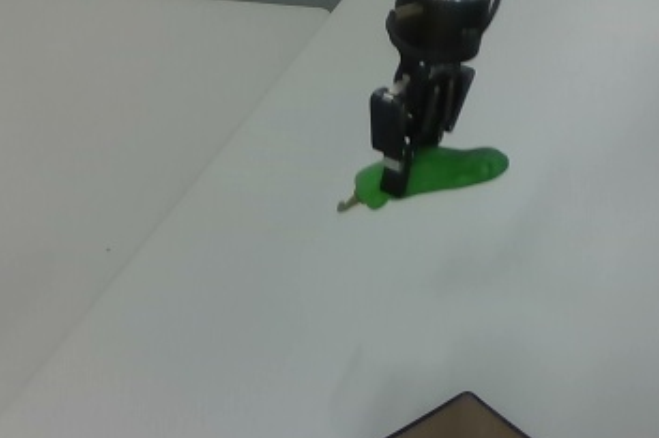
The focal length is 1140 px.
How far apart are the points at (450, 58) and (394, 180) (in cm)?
11.8
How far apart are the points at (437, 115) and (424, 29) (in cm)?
9.9
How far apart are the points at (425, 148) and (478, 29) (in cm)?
12.9
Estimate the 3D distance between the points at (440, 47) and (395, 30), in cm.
4.1
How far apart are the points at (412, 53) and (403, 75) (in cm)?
2.2
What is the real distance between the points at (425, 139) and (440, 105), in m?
0.04
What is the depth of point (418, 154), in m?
1.00
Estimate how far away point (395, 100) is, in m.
0.90
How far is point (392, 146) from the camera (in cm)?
93.3
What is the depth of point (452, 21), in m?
0.89
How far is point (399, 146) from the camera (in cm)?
93.5
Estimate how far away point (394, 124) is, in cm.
91.3
